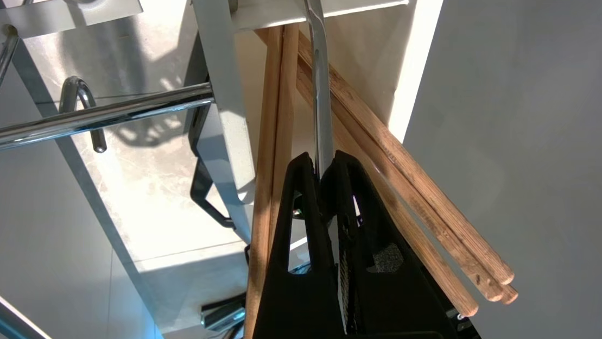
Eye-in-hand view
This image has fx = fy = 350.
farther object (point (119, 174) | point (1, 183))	point (119, 174)
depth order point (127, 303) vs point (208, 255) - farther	point (208, 255)
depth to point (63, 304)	55.5 centimeters
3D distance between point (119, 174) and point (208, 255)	47.5 centimeters
